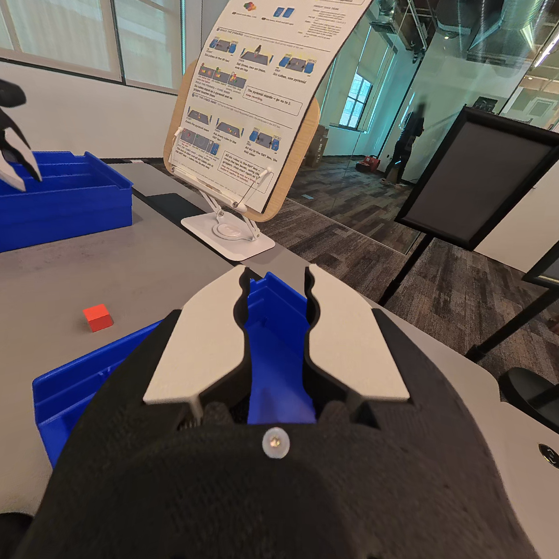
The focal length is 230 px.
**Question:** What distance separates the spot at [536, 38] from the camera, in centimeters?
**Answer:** That's 384 centimeters.

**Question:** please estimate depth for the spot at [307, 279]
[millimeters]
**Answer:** Estimated at 120 millimeters.

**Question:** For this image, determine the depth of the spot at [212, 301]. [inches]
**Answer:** Roughly 4 inches.

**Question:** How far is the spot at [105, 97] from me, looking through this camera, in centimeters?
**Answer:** Looks like 239 centimeters.

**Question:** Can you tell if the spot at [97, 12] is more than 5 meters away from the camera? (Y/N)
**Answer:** N

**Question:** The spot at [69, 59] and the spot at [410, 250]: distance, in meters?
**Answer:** That's roughly 3.84 meters.

